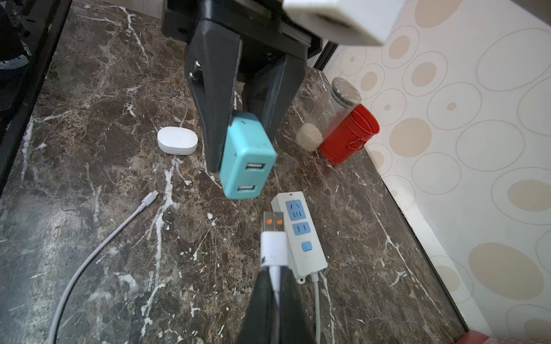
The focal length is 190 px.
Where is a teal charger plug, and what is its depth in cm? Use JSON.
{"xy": [249, 155], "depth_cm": 10.7}
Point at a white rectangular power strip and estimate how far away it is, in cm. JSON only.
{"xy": [307, 257], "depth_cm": 30.2}
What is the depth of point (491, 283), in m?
0.426
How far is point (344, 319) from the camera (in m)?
0.311
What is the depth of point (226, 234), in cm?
29.7
